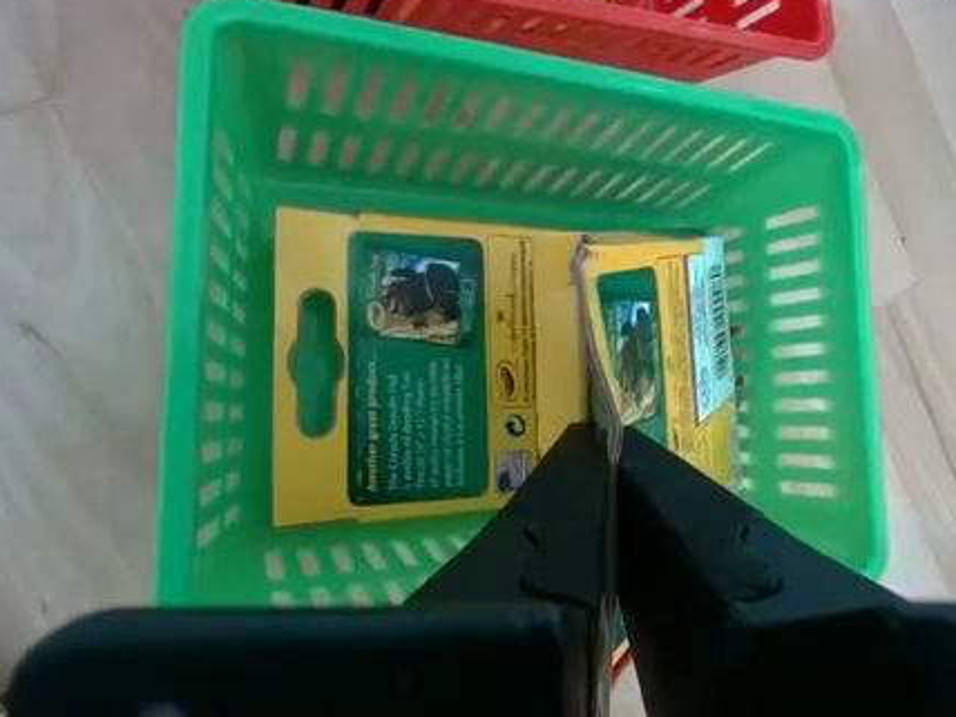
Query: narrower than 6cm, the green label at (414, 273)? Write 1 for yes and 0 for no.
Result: 1
